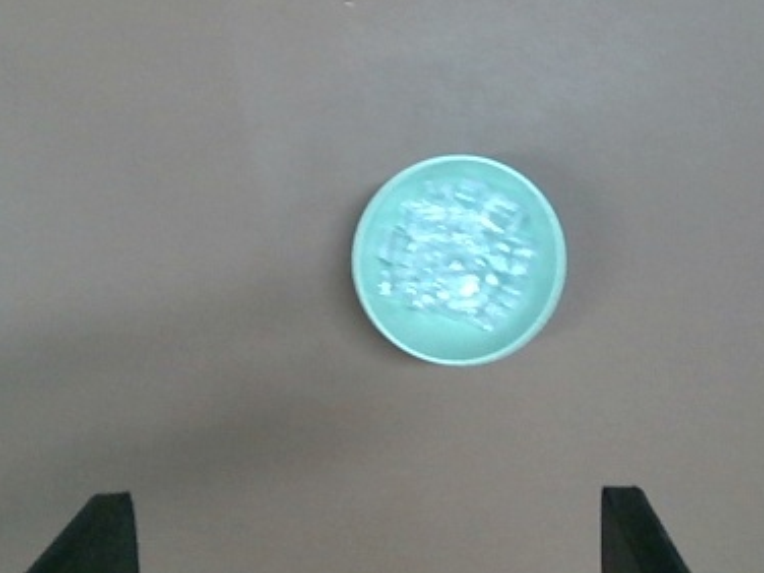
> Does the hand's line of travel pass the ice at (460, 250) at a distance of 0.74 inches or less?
No.
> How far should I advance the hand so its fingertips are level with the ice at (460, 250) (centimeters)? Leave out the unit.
36.9
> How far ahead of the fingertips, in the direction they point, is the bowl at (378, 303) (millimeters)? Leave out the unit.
354
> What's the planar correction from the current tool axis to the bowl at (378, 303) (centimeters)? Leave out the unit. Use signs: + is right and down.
(-1.4, 3.9)
